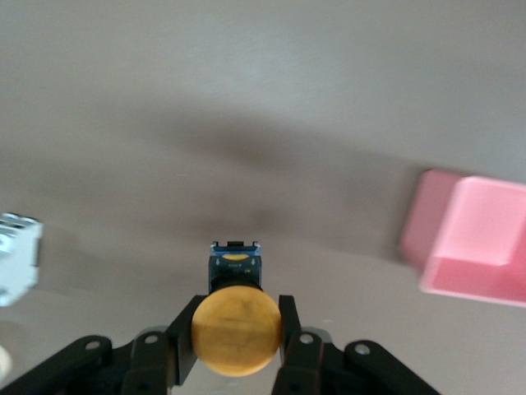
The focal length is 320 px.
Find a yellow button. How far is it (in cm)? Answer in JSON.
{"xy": [236, 322], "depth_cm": 13.1}
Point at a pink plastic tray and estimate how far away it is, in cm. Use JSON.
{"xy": [464, 232], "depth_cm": 34.6}
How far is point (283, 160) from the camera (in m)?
0.318
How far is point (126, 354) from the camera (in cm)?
11.2
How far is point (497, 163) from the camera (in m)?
0.328
